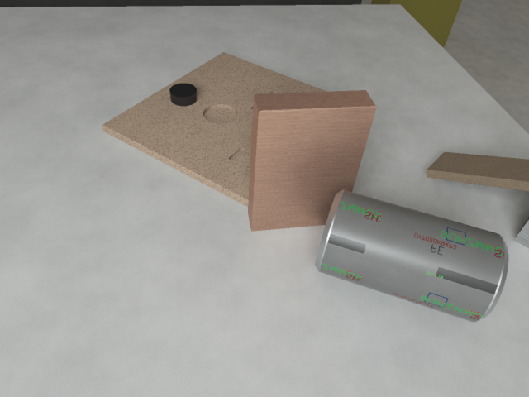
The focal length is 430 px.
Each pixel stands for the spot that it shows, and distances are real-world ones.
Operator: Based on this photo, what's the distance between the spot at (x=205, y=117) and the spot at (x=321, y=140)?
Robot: ~8.1 in
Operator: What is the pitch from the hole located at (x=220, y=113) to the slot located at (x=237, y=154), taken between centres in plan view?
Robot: ~2.8 in
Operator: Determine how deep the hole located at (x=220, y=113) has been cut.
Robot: ~0.2 in
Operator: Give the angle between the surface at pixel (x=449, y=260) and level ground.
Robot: ~36 deg
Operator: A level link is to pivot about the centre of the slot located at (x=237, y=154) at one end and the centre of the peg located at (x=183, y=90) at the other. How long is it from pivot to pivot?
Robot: ~4.5 in
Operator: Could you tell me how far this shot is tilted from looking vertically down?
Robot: ~45 deg
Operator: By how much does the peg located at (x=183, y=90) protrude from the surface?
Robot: ~0.5 in
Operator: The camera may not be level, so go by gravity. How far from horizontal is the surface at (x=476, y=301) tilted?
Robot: ~73 deg
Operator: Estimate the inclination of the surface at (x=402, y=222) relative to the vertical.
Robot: ~86 deg
